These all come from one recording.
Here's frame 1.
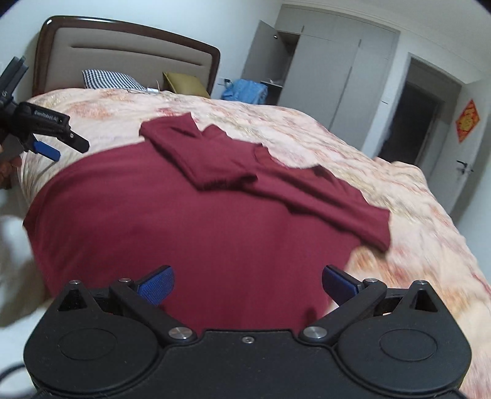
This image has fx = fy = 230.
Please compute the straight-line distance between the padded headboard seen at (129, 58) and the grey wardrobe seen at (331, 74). roughly 2.387 m
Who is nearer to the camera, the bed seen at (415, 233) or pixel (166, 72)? the bed seen at (415, 233)
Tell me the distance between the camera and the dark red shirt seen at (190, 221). roughly 0.224 m
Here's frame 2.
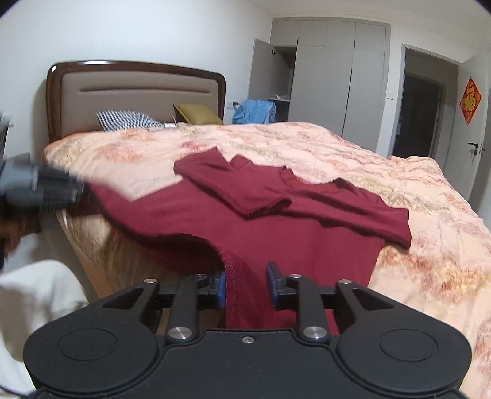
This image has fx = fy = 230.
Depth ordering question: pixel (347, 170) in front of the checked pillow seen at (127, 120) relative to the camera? yes
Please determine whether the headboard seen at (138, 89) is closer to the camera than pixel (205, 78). yes
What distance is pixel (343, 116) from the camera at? roughly 2.642 m
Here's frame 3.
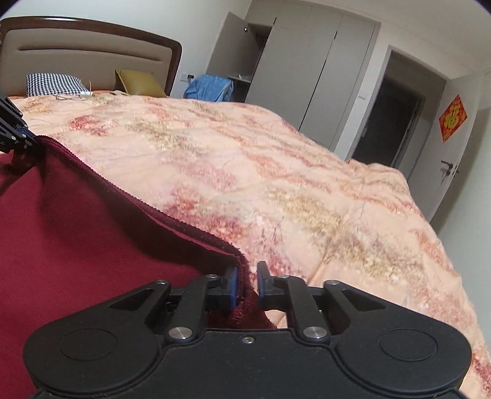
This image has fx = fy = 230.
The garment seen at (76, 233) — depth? roughly 0.141 m
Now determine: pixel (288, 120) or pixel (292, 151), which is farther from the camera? pixel (288, 120)
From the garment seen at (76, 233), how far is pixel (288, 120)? roughly 2.815 m
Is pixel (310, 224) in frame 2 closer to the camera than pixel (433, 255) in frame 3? yes
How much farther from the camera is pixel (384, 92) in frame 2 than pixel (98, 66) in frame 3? 1.060 m
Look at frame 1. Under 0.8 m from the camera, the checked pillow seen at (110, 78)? no
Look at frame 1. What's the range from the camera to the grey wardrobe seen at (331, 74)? roughly 2.465 m
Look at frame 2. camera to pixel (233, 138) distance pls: roughly 1.043 m
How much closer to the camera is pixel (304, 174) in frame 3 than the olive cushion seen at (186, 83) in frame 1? 1.060 m
